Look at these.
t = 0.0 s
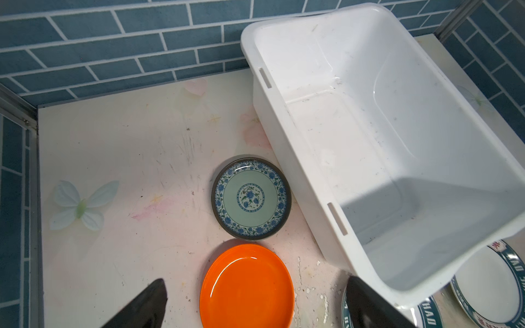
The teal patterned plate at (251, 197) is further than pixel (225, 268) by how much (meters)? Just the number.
0.049

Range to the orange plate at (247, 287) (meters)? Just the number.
0.312

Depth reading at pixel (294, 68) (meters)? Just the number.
0.402

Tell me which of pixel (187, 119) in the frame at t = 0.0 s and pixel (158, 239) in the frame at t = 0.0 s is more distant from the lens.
pixel (187, 119) in the frame at t = 0.0 s

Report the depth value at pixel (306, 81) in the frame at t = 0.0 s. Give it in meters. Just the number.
0.444

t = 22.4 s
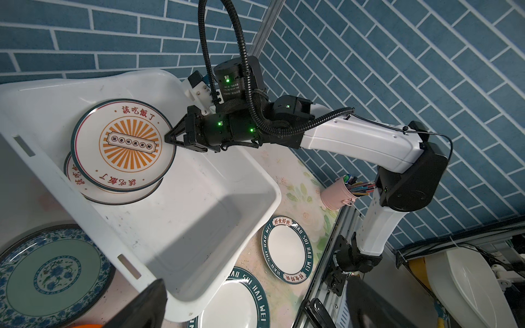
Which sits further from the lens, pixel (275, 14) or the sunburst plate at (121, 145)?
pixel (275, 14)

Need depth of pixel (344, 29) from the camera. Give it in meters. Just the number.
0.607

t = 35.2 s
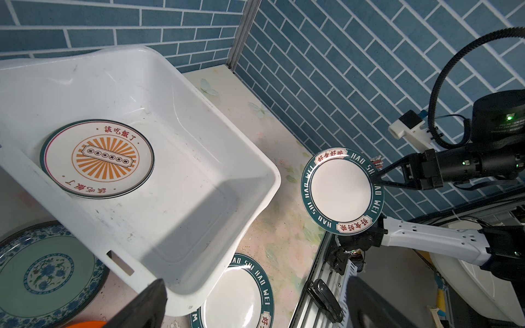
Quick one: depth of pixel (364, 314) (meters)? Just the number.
0.076

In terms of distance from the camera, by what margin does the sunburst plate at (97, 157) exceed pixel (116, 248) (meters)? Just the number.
0.148

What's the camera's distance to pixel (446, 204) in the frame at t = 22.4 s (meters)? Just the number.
0.643

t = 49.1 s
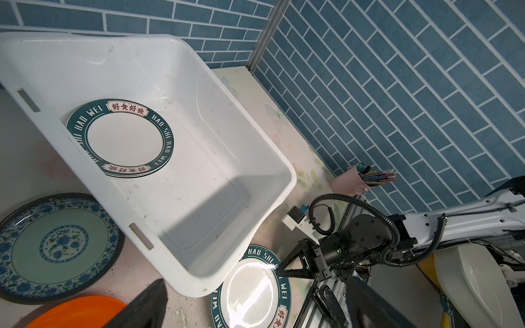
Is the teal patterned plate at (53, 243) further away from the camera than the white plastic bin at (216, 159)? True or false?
false

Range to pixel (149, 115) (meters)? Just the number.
0.417

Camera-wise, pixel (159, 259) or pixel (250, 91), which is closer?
pixel (159, 259)

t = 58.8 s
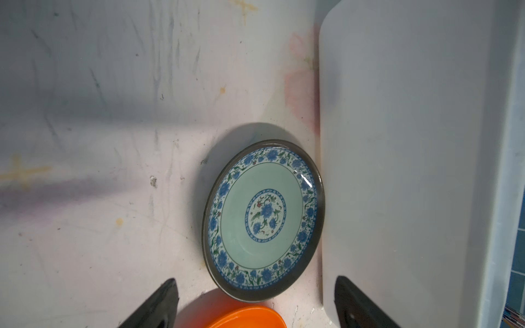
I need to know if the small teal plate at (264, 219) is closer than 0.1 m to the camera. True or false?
false

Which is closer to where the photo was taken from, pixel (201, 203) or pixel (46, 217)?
pixel (46, 217)

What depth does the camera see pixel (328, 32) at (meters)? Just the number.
0.196

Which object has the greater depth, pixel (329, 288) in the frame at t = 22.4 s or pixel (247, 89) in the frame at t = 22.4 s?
pixel (329, 288) in the frame at t = 22.4 s

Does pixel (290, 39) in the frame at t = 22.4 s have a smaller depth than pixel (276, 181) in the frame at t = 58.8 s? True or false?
false

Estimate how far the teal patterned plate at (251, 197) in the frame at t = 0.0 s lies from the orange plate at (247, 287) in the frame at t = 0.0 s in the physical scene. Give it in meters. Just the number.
0.145

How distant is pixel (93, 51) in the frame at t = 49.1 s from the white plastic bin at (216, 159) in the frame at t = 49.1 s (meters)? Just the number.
0.296

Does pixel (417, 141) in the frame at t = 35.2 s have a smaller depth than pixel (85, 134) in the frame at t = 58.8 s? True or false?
false

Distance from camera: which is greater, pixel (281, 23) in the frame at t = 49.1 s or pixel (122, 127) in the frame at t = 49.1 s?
pixel (281, 23) in the frame at t = 49.1 s

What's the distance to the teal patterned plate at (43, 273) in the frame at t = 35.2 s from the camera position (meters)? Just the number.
0.283

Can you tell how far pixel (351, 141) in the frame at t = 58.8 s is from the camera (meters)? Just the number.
0.187

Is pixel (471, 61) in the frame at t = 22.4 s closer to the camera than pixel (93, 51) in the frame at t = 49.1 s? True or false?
false

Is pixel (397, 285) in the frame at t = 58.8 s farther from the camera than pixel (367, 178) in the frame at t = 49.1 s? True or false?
false

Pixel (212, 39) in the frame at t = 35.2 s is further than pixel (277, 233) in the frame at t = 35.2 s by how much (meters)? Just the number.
0.151

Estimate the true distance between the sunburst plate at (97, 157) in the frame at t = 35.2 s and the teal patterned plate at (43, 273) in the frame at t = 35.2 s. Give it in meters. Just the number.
0.198

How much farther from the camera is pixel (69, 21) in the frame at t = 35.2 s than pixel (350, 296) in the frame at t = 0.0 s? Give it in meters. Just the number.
0.267

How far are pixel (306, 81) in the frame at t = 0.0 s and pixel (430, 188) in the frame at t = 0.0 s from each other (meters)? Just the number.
0.340

